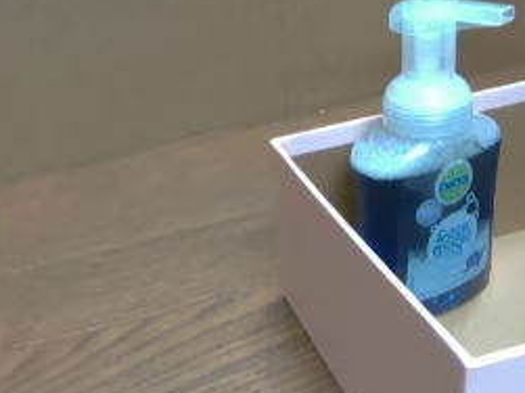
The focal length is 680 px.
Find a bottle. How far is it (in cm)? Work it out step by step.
Position in the image: (425, 153)
Edges: (353, 147), (497, 160)
Apparent span = sqrt((497 - 353)^2 + (160 - 147)^2) = 145 px
Real span ≈ 6.8 cm
Distance from the camera = focal length * real span / apparent span = 680 * 6.8 / 145 = 31.9 cm
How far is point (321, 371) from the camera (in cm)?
34.9
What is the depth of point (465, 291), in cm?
36.1
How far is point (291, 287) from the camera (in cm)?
38.4
